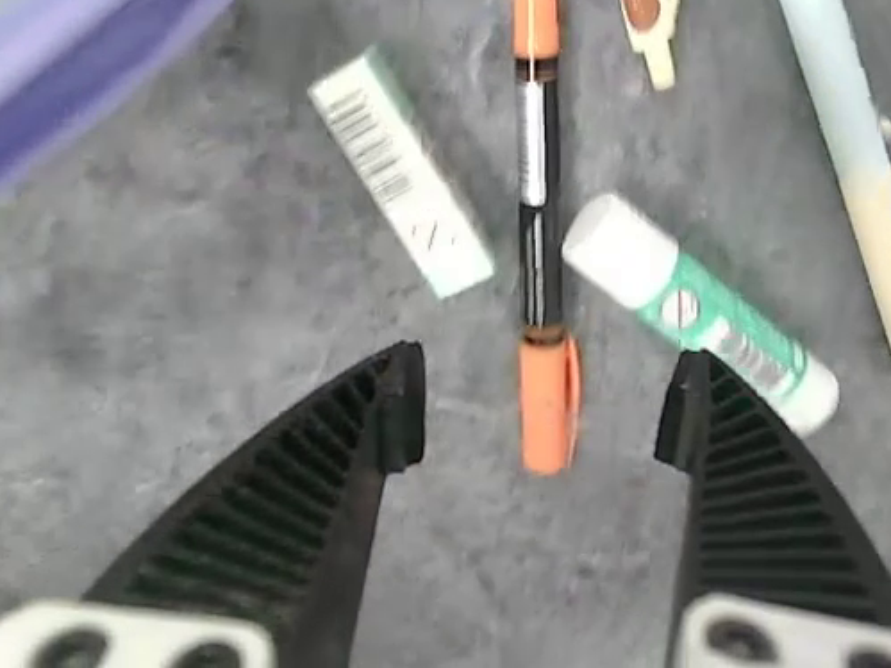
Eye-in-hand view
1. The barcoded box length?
6.2 centimeters
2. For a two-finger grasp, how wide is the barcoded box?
1.8 centimeters
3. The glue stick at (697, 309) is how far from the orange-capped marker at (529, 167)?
5.7 centimeters
